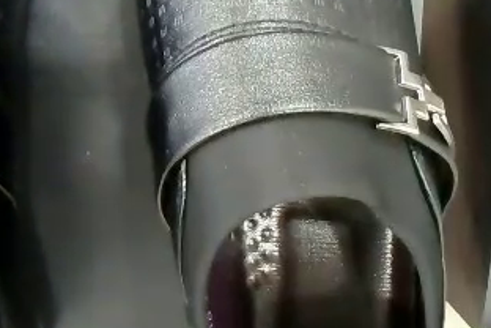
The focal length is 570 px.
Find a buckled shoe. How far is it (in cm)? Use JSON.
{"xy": [290, 125], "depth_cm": 11.6}
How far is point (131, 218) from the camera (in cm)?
21.8
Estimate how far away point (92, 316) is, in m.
0.23
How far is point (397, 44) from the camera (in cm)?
13.9
